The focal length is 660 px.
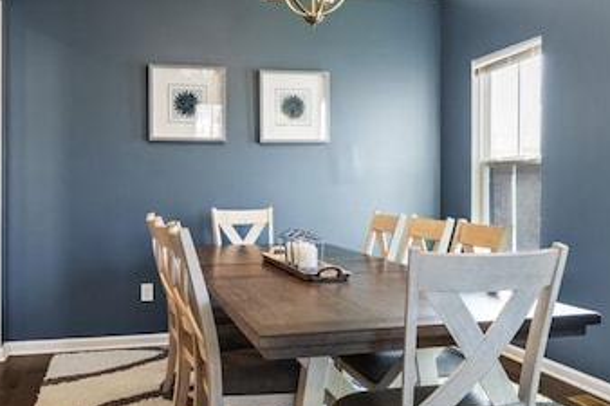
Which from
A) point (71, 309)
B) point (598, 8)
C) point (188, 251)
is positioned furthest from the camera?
point (71, 309)

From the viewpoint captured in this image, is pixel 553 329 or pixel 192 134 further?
pixel 192 134

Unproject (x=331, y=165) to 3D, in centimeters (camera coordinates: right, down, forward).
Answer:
(20, -28, 495)

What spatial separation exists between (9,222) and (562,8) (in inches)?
144

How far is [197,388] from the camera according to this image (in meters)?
2.38

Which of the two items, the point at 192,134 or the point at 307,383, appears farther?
the point at 192,134

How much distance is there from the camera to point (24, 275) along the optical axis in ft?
14.4

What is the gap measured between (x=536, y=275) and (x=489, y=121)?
322 centimetres

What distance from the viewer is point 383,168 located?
5065 mm

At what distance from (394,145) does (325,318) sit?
3.50 metres

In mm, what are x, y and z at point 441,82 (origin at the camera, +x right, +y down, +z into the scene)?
(1066, -944, 5159)

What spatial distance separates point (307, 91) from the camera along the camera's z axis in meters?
4.85

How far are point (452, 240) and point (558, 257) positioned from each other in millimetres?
1326

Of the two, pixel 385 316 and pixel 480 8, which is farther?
pixel 480 8

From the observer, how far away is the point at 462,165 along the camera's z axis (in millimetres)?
4879

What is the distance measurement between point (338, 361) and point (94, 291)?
246cm

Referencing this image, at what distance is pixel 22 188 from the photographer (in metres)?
4.38

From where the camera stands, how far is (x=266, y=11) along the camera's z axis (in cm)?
478

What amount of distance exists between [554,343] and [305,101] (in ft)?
7.75

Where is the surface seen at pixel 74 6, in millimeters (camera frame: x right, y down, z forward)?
(-1537, -1315, 4470)

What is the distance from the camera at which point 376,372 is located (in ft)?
7.69

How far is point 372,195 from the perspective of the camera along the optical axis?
505 centimetres

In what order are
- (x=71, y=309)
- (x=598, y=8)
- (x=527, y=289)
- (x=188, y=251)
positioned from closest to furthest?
(x=527, y=289)
(x=188, y=251)
(x=598, y=8)
(x=71, y=309)
